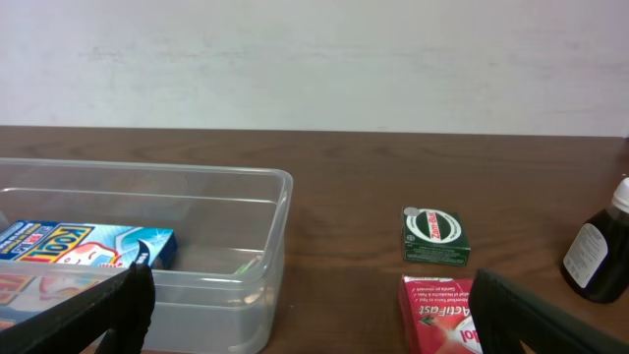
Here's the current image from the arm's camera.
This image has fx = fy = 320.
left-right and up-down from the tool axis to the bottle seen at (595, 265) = 24.3 cm to the right and 11.2 cm down
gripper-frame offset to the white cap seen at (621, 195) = 24.7 cm to the right, 4.8 cm down and 15.4 cm forward
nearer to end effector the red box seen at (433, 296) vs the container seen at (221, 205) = The red box
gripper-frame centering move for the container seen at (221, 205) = 8.9 cm to the left and 8.4 cm down
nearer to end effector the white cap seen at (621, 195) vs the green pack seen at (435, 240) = The green pack
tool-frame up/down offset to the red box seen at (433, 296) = 11.7 cm down
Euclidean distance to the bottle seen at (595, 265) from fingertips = 30.4 cm
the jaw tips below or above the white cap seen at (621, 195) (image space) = Below
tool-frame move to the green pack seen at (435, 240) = 12.2 cm to the right, 11.9 cm down and 19.0 cm forward
